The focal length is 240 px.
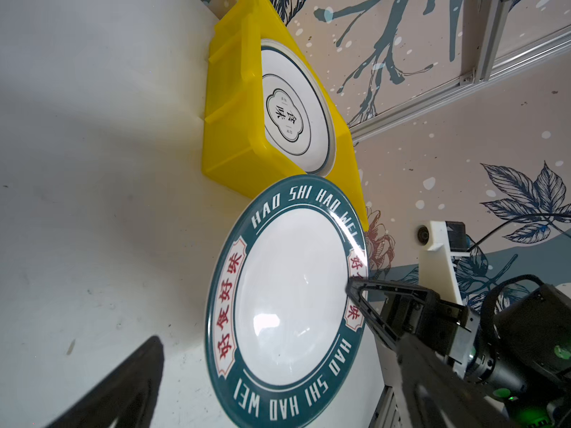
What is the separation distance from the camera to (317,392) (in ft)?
0.678

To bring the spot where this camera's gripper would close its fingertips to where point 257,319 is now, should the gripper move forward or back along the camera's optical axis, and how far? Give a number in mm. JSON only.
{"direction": "forward", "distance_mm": 83}

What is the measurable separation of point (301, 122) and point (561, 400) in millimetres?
403

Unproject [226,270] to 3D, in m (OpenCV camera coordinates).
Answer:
(-0.035, 0.031, 0.142)

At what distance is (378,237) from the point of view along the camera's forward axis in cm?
75.7

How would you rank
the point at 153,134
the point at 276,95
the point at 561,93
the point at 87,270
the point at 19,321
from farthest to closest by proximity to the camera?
the point at 561,93 → the point at 276,95 → the point at 153,134 → the point at 87,270 → the point at 19,321

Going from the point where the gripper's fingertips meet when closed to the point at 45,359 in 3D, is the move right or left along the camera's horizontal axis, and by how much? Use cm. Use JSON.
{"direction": "left", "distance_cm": 13.9}

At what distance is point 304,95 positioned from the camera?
402 millimetres

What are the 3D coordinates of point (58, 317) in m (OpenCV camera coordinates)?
(-0.143, 0.061, 0.149)

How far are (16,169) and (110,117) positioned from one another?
0.257ft

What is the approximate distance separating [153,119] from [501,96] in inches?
32.08

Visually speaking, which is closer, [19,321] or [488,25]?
[19,321]

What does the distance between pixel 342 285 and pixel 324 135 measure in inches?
10.01

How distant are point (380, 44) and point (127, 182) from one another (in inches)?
22.71

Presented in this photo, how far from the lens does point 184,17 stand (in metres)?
0.319

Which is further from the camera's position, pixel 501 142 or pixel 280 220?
pixel 501 142

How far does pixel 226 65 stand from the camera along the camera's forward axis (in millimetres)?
294

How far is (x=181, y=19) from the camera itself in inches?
12.21

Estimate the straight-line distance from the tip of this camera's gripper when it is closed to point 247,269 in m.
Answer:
0.074

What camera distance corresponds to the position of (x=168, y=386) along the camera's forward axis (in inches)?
7.66

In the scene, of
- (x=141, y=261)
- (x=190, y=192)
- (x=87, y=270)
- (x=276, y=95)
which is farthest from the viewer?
(x=276, y=95)

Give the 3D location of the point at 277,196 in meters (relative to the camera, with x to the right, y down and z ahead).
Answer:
(-0.006, -0.012, 0.172)

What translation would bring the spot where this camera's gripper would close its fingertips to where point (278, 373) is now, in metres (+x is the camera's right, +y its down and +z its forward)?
(-0.003, 0.065, 0.092)

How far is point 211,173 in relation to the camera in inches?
10.82

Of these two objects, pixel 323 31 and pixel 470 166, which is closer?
pixel 323 31

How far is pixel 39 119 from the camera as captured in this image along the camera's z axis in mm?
162

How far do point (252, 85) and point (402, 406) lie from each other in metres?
0.855
